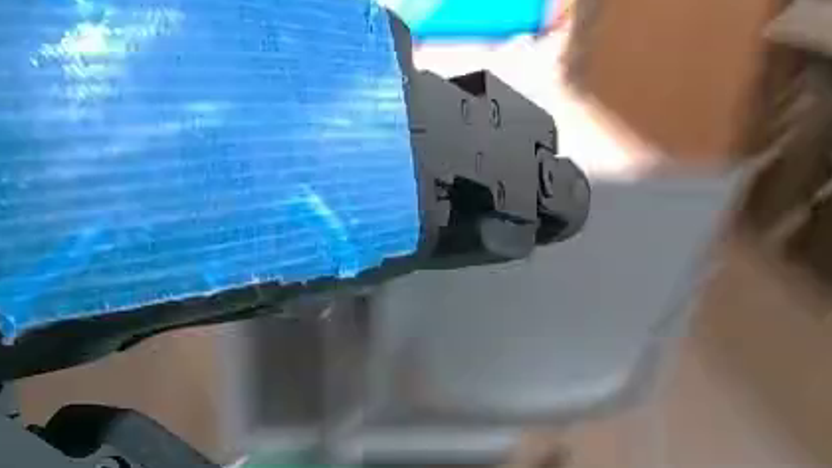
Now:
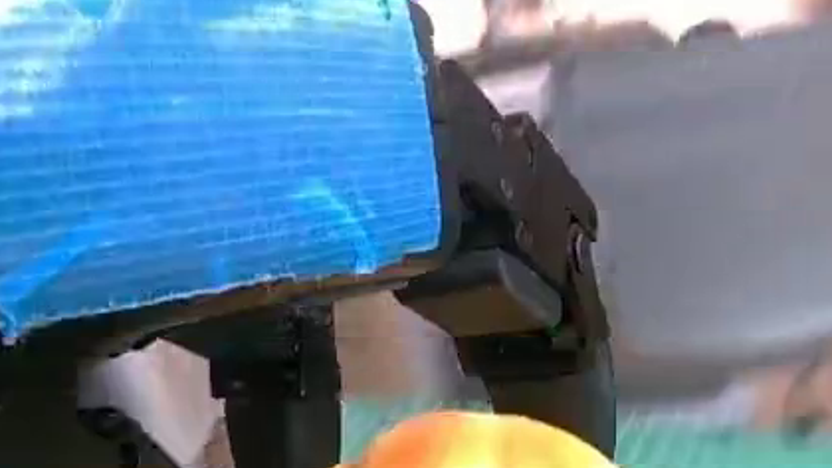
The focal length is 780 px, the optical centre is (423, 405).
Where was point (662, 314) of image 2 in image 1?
[455, 370]
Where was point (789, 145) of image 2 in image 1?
[570, 258]
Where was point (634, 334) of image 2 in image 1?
[431, 383]
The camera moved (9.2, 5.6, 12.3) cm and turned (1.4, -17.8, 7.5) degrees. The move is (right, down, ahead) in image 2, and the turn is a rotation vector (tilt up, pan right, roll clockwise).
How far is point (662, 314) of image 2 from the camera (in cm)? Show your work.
Same point in image 1: (455, 370)
Lens distortion: small
With the camera's turn undone = (455, 370) rotated by (-1.4, 17.8, -7.5) degrees = (704, 367)
Shift in y = 367 − 314 = 53 px
Pixels from centre = 367 − 405 = -38 px
Depth = (focal length × move down − pixels from centre × move ahead) / shift = (780 × 5.6 − (-38) × 12.3) / 53 = (4368 − (-467.4)) / 53 = 4835.4 / 53 = 91.2 cm
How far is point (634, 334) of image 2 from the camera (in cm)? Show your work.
Same point in image 1: (431, 383)
Lens distortion: small
With the camera's turn undone = (431, 383) rotated by (-1.4, 17.8, -7.5) degrees = (680, 384)
Shift in y = 384 − 334 = 50 px
Pixels from centre = 384 − 405 = -21 px
Depth = (focal length × move down − pixels from centre × move ahead) / shift = (780 × 5.6 − (-21) × 12.3) / 50 = (4368 − (-258.3)) / 50 = 4626.3 / 50 = 92.5 cm
